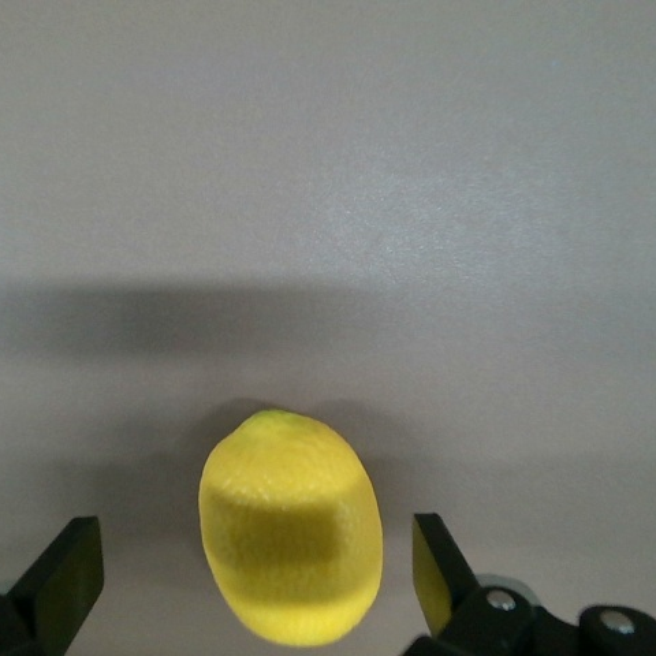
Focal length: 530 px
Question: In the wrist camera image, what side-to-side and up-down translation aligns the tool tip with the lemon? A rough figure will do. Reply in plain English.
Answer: 9 mm to the right and 3 mm up should do it.

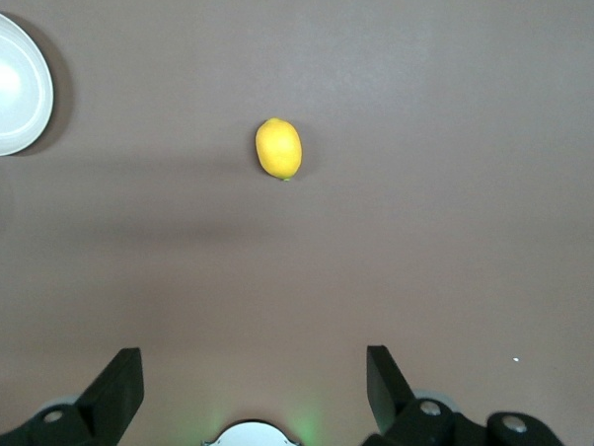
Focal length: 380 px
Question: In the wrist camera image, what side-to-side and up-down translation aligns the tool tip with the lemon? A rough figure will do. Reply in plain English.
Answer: 13 mm to the right and 104 mm up should do it.

